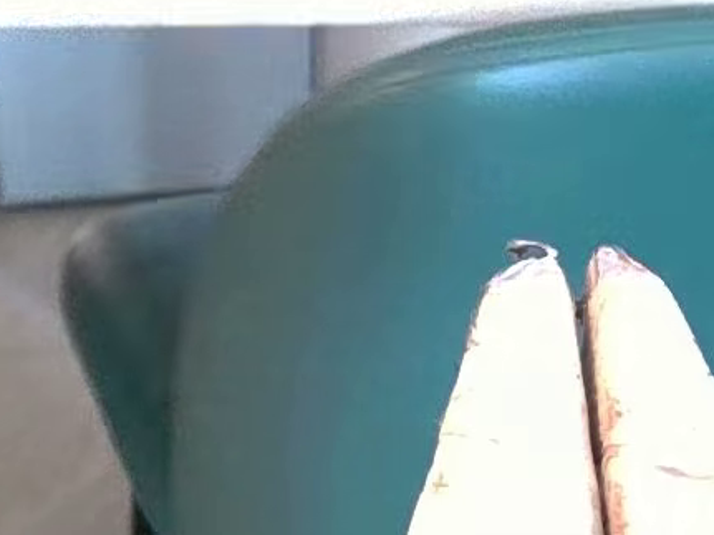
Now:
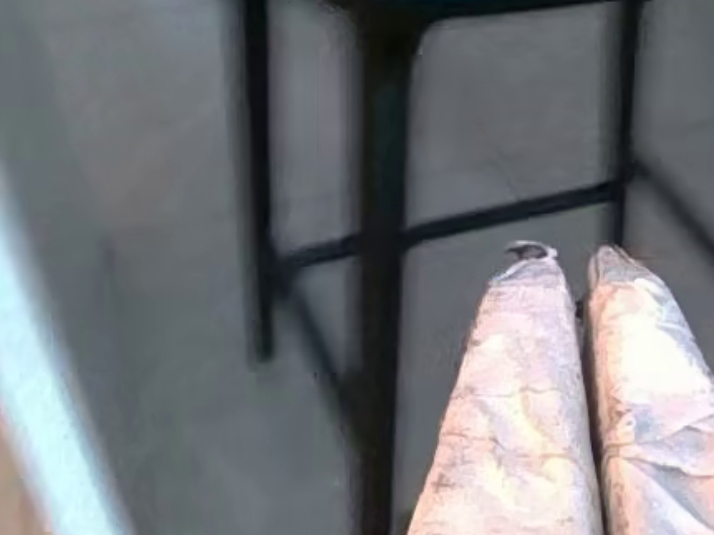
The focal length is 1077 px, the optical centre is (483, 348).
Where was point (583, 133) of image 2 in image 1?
hidden
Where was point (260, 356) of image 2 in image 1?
out of view
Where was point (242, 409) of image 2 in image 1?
out of view
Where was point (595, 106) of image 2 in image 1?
hidden
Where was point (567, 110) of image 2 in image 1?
hidden
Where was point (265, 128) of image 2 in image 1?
out of view
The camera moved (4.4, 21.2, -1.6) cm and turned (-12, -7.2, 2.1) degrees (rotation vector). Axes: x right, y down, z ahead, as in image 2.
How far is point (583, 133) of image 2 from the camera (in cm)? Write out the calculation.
Match in image 1: hidden, so can't triangulate
Estimated depth ≈ 146.9 cm
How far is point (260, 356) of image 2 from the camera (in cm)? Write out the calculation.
Match in image 1: out of view, so can't triangulate
Estimated depth ≈ 112.6 cm
